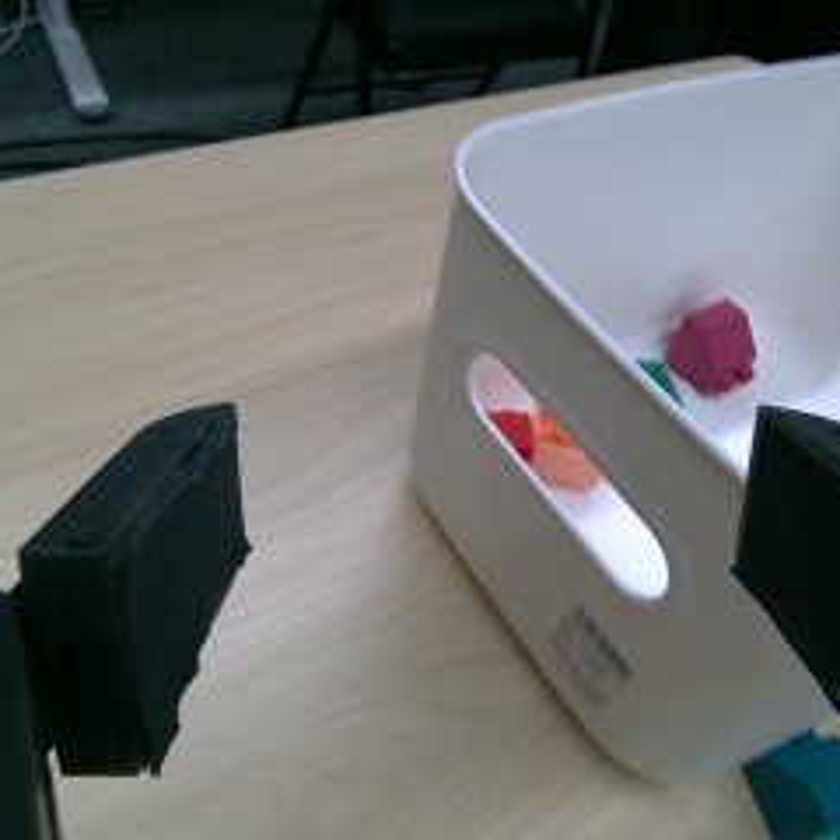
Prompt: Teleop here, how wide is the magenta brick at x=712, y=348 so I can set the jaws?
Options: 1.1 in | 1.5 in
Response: 1.5 in

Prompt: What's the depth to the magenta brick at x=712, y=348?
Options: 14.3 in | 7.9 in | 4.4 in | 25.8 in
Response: 14.3 in

